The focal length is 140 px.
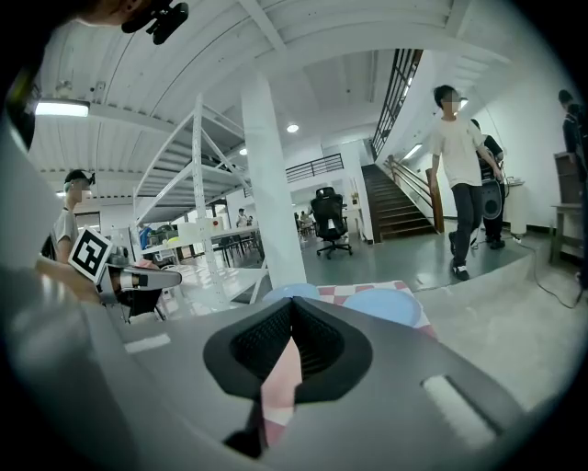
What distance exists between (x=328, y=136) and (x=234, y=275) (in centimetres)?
776.6

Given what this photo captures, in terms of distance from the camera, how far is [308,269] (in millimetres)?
1989

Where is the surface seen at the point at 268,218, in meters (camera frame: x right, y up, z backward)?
(-0.197, 0.081, -1.023)

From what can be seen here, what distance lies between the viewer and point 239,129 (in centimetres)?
104.5

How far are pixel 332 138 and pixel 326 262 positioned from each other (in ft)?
22.692

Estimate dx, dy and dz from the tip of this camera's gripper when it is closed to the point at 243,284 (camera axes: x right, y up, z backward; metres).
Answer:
(-0.382, -0.361, -0.855)

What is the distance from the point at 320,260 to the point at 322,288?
167.4 cm

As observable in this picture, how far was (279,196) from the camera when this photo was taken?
105.9 cm

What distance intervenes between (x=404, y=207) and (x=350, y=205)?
138.6 centimetres

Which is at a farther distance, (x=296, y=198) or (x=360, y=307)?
(x=296, y=198)

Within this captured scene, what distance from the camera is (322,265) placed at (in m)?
2.059

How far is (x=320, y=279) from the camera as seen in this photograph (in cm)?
160.5

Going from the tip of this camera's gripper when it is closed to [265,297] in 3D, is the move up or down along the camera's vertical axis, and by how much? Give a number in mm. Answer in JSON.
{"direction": "down", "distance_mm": 266}

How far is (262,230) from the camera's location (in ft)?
3.432

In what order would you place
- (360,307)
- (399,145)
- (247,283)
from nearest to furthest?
(360,307) < (247,283) < (399,145)

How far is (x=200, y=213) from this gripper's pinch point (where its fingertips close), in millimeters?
753

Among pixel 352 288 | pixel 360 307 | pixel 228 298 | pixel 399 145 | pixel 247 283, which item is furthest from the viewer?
pixel 399 145

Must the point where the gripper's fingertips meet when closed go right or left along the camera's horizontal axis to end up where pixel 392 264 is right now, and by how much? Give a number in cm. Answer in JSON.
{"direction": "right", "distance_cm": 121.6}

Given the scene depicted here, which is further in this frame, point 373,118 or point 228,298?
point 373,118

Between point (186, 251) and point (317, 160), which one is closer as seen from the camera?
point (186, 251)

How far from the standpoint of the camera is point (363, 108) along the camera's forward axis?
192.47 inches

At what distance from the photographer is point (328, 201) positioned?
83.91 inches

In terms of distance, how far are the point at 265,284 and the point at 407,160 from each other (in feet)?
20.634

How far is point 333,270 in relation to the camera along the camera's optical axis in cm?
175.9

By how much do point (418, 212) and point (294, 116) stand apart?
6027 mm

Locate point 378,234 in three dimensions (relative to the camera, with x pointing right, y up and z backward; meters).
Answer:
(1.616, -0.093, -2.435)

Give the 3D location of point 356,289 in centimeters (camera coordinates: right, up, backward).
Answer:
(27.4, -26.6, -55.7)
